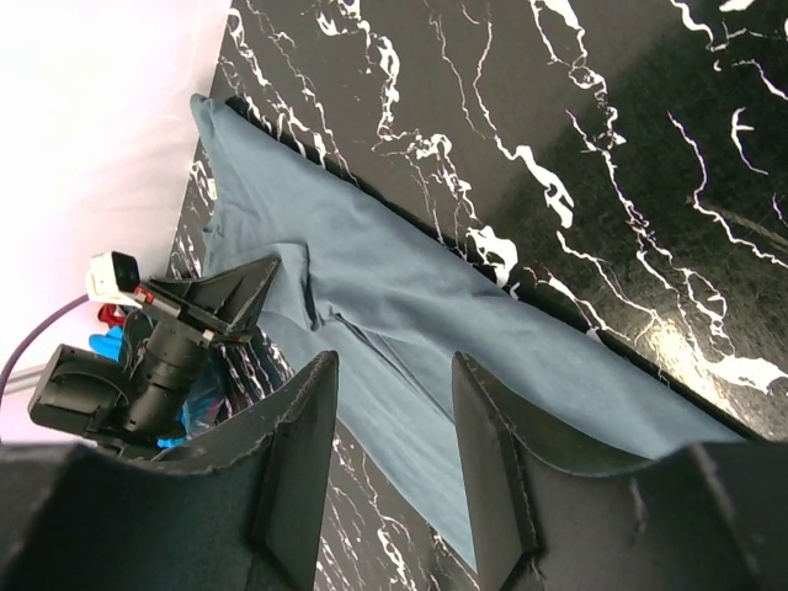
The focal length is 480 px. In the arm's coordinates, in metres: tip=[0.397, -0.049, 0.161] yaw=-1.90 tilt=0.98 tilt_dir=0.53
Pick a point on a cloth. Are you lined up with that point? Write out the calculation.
Cloth: pixel (367, 289)
Where the gripper would land, going straight down: (614, 280)
Offset right in the image ≈ -0.188 m
Offset up in the image ≈ -0.040 m
Image right, in the arm's axes = (cos(yaw), sin(yaw)) = (cos(-1.90), sin(-1.90)) = (-0.323, -0.946)
Image up, in the arm's axes = (-sin(yaw), cos(yaw)) = (0.946, -0.323)
Move = offset right × image right + offset up × image up = -0.188 × (-0.323, -0.946) + (-0.040) × (0.946, -0.323) = (0.023, 0.191) m
Goal = tip + move = (0.397, -0.049) + (0.023, 0.191) = (0.420, 0.142) m
Distance to move = √(0.023² + 0.191²) = 0.192 m
Lined up (within 0.02 m)? 0.192 ≥ 0.02, so no
